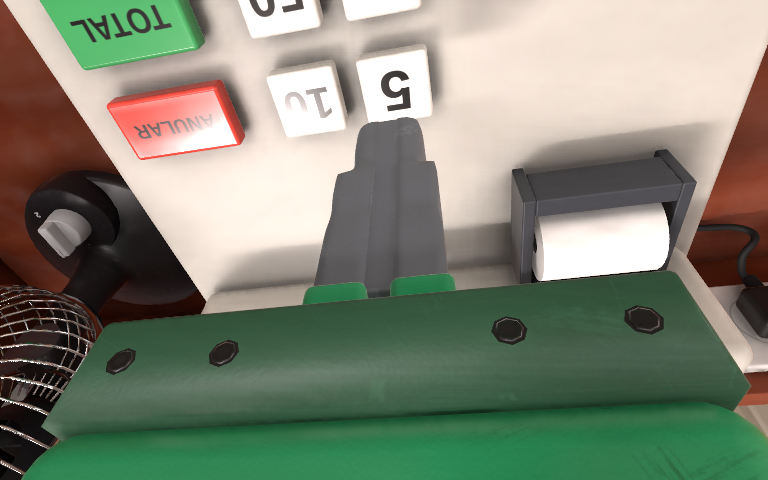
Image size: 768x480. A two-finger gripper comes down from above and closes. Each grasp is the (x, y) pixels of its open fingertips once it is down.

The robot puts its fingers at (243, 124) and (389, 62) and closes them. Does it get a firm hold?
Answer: No

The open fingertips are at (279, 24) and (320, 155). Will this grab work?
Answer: Yes

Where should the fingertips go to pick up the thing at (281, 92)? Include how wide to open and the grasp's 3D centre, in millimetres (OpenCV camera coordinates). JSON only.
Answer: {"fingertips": [[271, 8], [345, 163]], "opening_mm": 77, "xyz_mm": [-33, -67, 200]}

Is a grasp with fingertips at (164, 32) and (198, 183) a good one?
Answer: No

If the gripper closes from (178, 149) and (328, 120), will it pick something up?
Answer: No

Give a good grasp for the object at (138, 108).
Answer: [[127, 148], [246, 81]]

